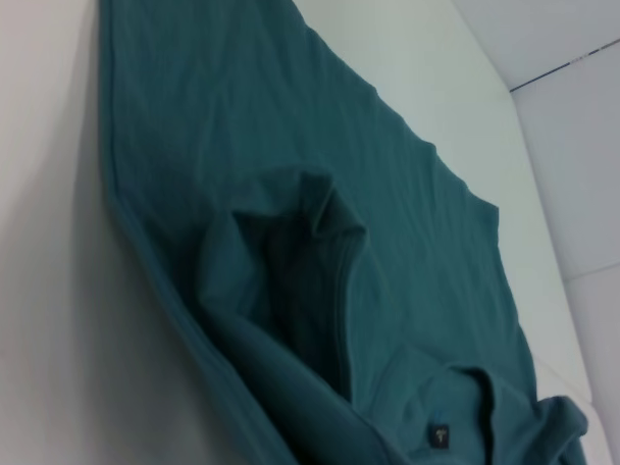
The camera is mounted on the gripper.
deeper of the point at <132, 337> and the point at <29, 458>: the point at <132, 337>
the point at <148, 38> camera distance: 30 centimetres
the point at <40, 141> camera depth: 23 centimetres
